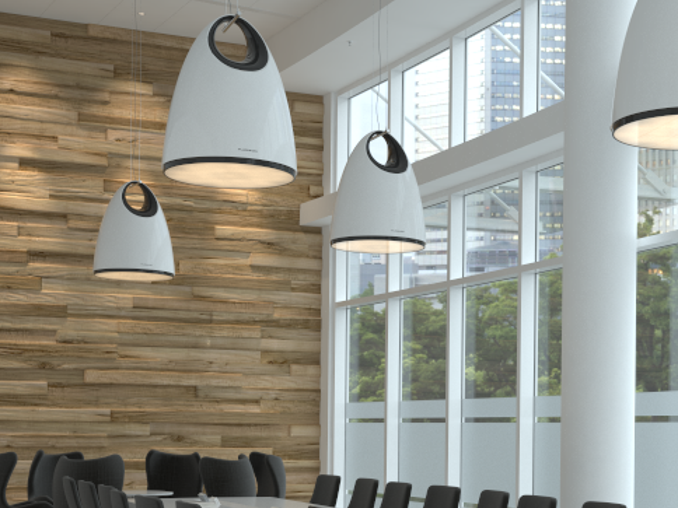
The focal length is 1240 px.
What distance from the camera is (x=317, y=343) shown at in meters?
17.7

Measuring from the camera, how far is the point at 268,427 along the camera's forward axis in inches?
680

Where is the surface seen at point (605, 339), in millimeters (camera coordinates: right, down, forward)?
(2323, 731, 10703)

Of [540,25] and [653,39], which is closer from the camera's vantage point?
[653,39]

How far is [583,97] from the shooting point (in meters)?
11.1

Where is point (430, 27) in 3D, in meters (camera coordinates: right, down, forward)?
(1.09, -2.63, 15.05)

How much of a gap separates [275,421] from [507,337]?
4.72 m

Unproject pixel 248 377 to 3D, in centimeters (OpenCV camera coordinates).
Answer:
(-125, 170, 1728)

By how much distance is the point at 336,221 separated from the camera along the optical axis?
11.2m

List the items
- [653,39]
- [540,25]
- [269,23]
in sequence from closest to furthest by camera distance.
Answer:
[653,39] → [540,25] → [269,23]

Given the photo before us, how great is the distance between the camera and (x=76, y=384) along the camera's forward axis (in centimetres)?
1650

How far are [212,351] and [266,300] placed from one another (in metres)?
1.06

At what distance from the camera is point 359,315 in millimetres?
17180

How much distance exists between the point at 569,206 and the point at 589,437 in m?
2.06

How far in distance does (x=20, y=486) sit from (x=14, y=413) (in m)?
0.94

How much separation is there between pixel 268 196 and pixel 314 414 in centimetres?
311

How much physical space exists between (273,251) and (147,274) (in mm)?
3912

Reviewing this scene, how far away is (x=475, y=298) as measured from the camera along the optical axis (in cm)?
1444

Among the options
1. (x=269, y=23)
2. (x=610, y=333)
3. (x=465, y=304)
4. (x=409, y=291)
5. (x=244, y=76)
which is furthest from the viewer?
(x=269, y=23)

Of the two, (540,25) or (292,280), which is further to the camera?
(292,280)

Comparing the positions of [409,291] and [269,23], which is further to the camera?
[269,23]

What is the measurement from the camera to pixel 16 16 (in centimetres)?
1690

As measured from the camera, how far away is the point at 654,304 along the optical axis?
11.3 m
